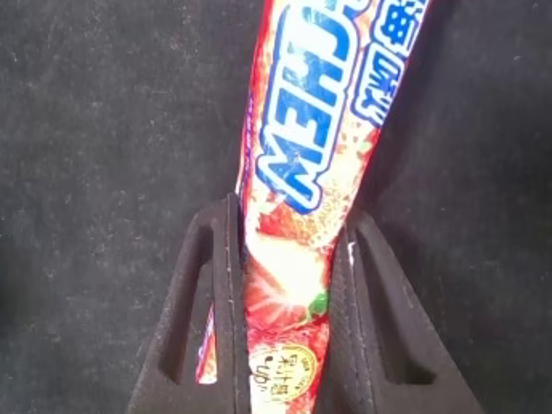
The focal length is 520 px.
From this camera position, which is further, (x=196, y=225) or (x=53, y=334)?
(x=53, y=334)

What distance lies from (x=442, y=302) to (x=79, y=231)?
0.297ft

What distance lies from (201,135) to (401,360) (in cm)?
6.3

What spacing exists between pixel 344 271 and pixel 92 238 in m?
0.063

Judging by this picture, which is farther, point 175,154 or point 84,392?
point 84,392

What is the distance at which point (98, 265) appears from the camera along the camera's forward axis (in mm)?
128

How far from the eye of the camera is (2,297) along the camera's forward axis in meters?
0.132

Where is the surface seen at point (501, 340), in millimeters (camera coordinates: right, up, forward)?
(56, -34, 131)

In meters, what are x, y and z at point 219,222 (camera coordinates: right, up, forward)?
(-0.012, -0.003, 0.112)

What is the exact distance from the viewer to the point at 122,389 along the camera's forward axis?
14.1 cm

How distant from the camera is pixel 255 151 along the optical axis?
102mm

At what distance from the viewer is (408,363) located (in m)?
0.089

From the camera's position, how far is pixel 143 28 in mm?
109

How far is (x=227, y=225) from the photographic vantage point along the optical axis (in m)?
0.111

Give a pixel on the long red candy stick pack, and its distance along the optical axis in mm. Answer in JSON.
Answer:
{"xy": [329, 140], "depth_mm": 99}

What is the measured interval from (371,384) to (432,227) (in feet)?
0.166

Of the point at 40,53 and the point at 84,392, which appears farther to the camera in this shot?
the point at 84,392

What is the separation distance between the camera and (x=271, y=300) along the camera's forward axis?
0.371 ft
